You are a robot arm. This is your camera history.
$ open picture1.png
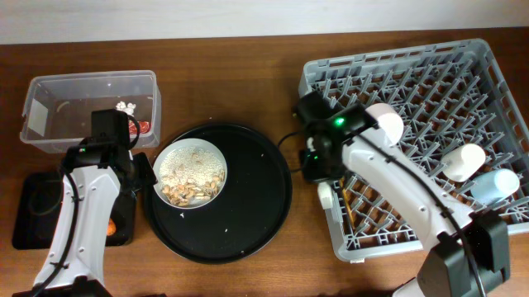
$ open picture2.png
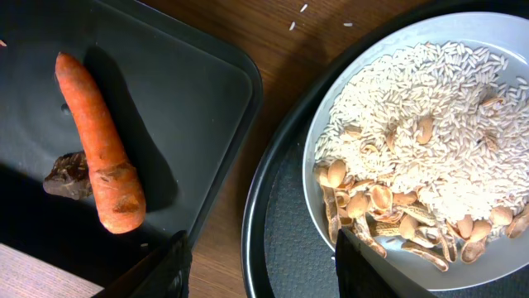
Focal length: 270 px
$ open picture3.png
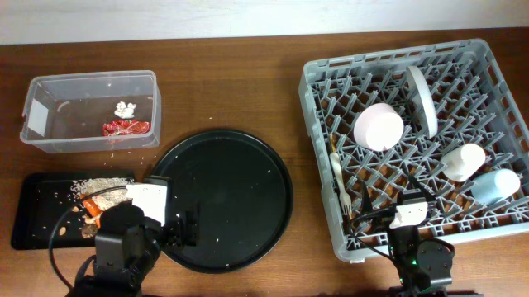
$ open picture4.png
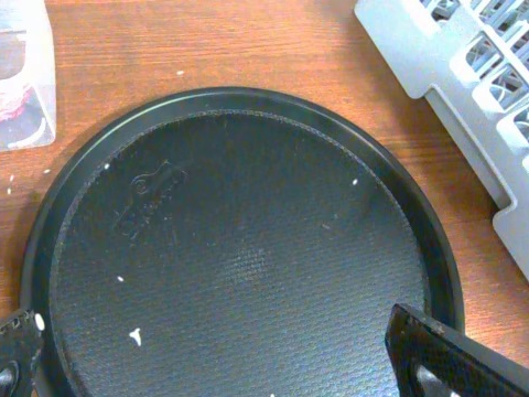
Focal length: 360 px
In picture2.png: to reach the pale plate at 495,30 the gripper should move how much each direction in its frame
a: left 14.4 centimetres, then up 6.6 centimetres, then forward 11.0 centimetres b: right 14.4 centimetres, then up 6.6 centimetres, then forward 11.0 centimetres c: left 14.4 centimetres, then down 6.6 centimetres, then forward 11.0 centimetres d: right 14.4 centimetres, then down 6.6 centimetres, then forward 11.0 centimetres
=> b
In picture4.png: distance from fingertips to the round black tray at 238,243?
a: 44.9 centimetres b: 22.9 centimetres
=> b
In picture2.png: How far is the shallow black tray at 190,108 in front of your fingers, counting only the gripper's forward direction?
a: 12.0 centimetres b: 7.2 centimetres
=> a
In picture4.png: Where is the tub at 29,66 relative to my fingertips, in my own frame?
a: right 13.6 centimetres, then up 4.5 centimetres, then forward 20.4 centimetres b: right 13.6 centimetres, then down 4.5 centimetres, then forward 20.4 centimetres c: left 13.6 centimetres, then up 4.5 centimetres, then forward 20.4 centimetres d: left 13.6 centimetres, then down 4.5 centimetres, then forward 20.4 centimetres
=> c
